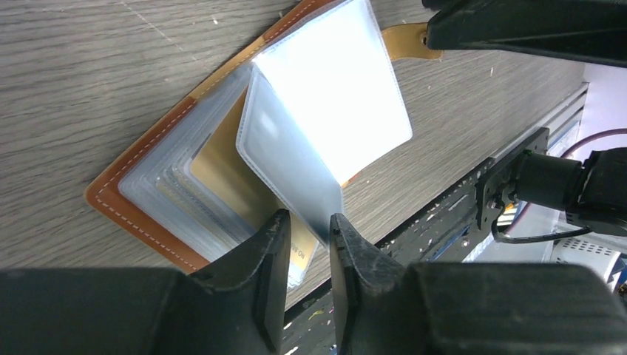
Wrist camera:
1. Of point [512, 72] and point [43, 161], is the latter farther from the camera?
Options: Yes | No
No
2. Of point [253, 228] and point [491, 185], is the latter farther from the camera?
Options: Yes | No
Yes
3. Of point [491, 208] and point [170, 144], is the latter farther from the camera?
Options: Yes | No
No
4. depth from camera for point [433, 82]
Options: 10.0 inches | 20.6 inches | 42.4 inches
10.0 inches
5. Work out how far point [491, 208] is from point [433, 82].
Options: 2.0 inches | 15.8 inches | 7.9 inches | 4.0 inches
7.9 inches
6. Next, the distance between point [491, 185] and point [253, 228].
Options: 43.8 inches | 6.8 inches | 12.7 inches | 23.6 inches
12.7 inches
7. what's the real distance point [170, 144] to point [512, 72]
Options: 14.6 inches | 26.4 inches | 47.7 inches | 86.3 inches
14.6 inches
